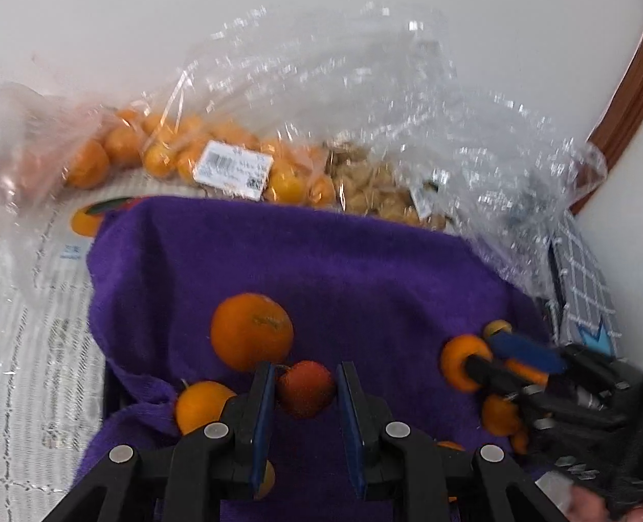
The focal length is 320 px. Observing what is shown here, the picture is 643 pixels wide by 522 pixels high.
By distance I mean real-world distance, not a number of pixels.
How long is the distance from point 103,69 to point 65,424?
316mm

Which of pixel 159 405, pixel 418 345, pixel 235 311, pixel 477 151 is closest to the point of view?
pixel 159 405

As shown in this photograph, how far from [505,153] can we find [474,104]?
0.056 m

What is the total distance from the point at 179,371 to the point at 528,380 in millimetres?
188

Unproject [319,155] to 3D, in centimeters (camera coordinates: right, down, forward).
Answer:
(-0.1, -9.5, 27.3)

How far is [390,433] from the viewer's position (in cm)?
7.4

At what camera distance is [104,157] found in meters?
0.203

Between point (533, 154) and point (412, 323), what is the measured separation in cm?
18.6

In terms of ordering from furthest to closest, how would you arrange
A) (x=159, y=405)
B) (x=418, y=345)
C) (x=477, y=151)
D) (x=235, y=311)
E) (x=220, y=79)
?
(x=477, y=151) → (x=220, y=79) → (x=418, y=345) → (x=235, y=311) → (x=159, y=405)

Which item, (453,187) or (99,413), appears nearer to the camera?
(99,413)

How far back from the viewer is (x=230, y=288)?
0.185m

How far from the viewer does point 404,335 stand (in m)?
0.210

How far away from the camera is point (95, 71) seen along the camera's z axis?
8.43 inches

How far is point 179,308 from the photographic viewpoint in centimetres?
16.2

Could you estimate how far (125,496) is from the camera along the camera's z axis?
4.4cm

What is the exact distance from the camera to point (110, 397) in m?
0.096

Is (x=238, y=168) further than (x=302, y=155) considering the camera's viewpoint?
No

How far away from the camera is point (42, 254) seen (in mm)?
150

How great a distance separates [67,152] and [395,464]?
0.865ft

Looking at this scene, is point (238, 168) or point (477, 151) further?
point (477, 151)

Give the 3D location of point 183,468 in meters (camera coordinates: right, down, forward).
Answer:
(-0.032, 0.048, 0.056)

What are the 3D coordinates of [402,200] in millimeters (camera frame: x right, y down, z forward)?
(73, -56, 275)

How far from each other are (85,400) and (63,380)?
0.69 inches
